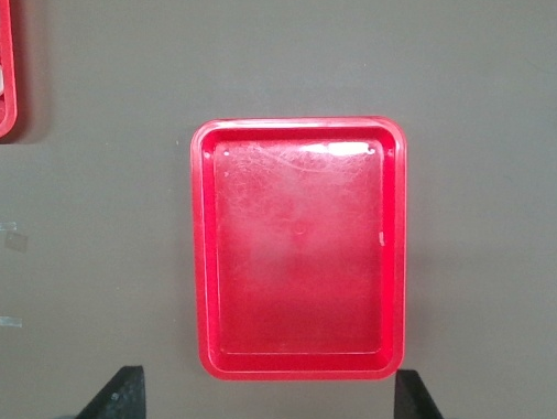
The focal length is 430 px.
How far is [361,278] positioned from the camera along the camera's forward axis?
0.557m

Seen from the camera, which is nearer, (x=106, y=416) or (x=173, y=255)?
(x=106, y=416)

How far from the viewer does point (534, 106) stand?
525 millimetres

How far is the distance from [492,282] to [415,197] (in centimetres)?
15.4

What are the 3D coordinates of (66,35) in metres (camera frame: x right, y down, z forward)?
(-0.272, -0.223, 0.567)

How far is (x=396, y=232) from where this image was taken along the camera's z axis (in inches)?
20.81

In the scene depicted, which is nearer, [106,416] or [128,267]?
[106,416]

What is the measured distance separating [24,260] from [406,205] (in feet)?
1.705

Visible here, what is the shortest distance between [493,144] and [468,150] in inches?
1.30

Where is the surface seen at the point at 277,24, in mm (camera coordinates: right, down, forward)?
(0, -233, 545)

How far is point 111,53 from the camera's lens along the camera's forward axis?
1.851 ft

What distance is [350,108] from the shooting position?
0.544 meters

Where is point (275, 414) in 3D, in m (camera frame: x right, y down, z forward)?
(-0.004, 0.284, 0.581)

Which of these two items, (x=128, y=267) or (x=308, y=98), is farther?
(x=128, y=267)

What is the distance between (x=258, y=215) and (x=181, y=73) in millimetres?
207

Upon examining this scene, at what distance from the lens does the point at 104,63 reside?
1.857 ft

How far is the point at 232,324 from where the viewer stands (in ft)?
1.892

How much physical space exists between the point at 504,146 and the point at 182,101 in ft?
1.374

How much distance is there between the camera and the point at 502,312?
546mm

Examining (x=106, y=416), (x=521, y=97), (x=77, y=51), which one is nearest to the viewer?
(x=106, y=416)

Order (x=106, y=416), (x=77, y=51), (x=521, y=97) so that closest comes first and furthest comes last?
(x=106, y=416) < (x=521, y=97) < (x=77, y=51)

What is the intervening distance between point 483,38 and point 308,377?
485mm

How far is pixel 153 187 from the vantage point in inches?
22.54
